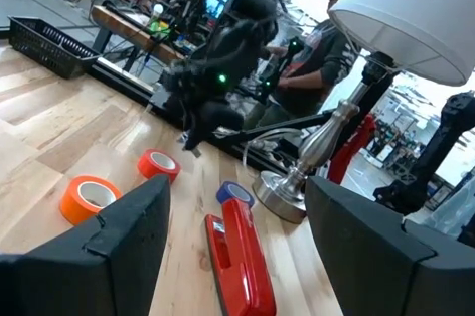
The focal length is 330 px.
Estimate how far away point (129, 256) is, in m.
0.069
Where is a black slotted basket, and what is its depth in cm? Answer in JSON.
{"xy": [36, 38], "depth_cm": 60.5}
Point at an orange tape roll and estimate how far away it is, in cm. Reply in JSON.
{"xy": [92, 192], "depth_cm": 36.5}
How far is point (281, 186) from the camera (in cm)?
67.1
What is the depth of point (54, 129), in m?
0.472
